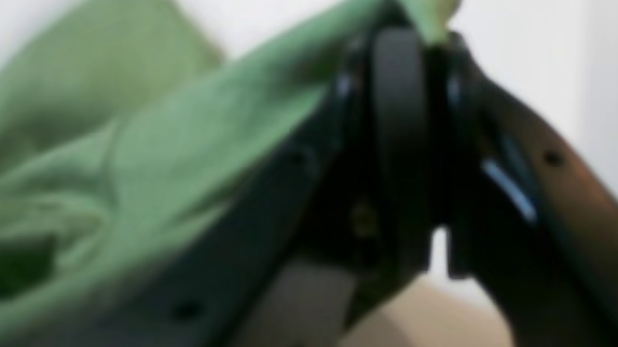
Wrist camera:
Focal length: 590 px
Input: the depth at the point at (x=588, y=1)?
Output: 292 millimeters
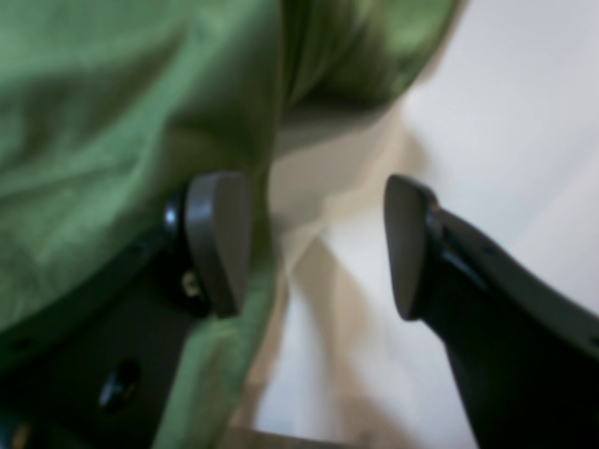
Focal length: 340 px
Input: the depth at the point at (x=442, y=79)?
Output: 142 millimeters
